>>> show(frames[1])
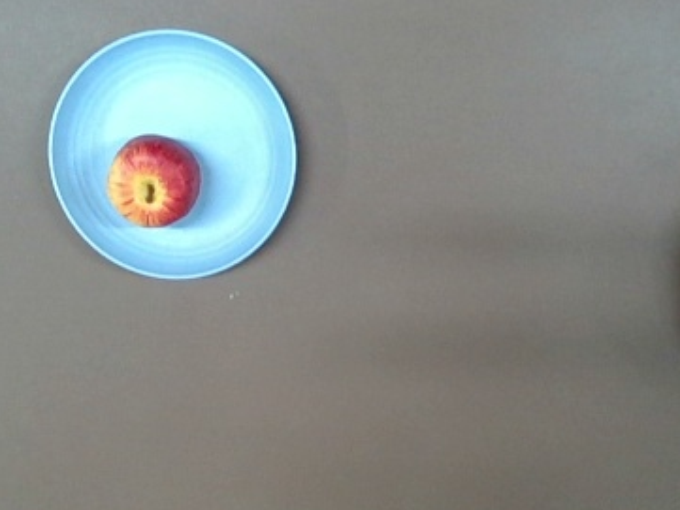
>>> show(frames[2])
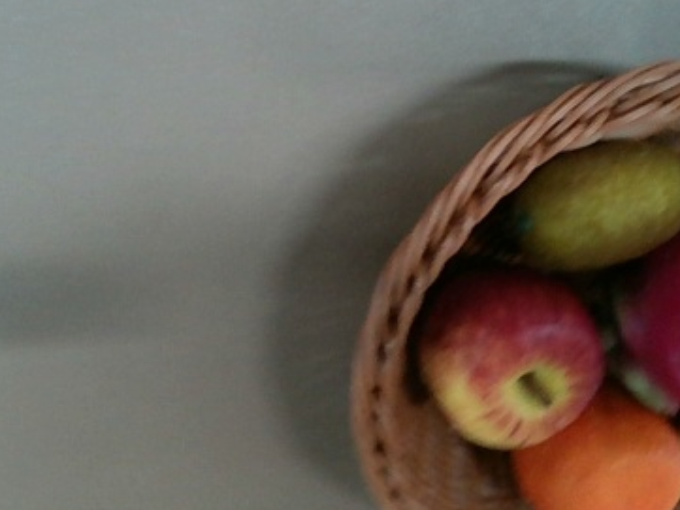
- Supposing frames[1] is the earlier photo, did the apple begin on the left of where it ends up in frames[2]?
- yes
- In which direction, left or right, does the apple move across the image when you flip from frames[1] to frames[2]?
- right
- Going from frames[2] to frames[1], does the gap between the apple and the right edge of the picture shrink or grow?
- grow
